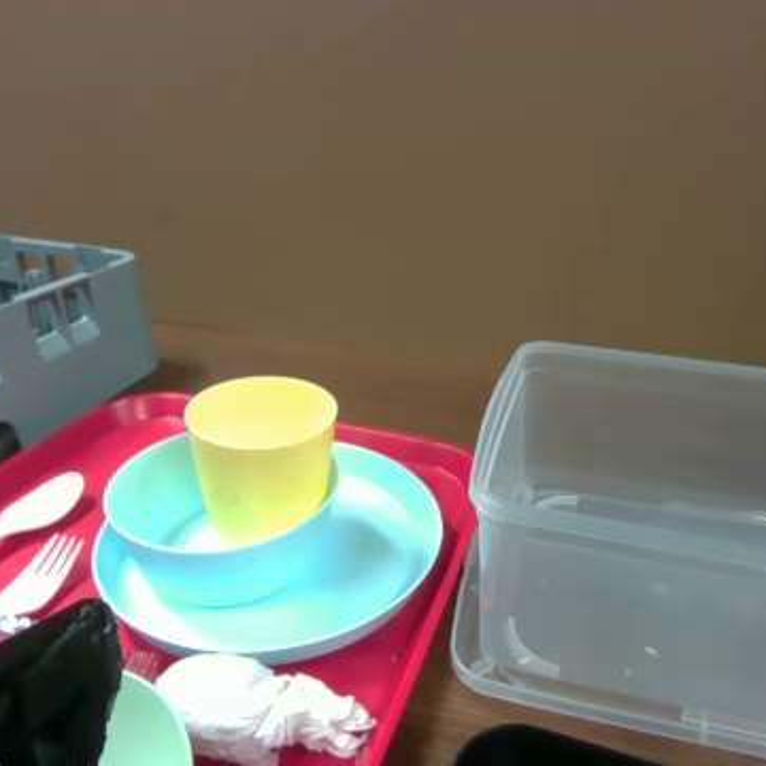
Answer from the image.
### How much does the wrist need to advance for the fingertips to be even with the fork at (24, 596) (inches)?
Around 7.5in

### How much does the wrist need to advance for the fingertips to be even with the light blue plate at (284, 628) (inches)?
Around 7.2in

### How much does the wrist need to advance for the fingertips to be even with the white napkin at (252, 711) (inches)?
Around 4.5in

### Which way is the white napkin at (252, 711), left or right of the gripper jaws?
Left

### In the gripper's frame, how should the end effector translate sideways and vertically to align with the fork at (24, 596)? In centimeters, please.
Left: 21.3cm, down: 16.8cm

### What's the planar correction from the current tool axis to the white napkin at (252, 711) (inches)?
Left: 3.0in, down: 6.1in

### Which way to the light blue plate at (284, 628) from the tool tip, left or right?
Left

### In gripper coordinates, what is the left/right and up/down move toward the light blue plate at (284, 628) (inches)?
Left: 3.2in, down: 7.0in

